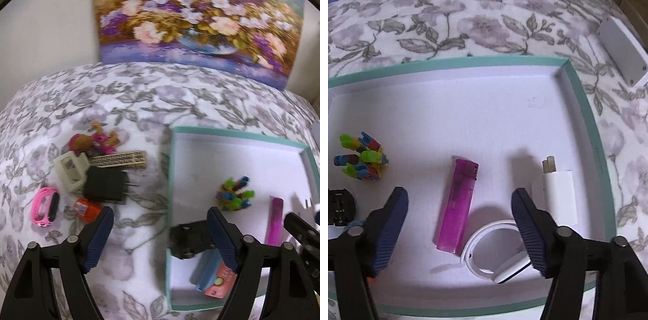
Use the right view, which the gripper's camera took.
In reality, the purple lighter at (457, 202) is 18 mm wide.
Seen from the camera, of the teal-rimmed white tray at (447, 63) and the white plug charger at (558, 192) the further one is the teal-rimmed white tray.
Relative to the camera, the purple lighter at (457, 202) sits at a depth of 165 mm.
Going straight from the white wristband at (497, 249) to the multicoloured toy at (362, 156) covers 136 mm.
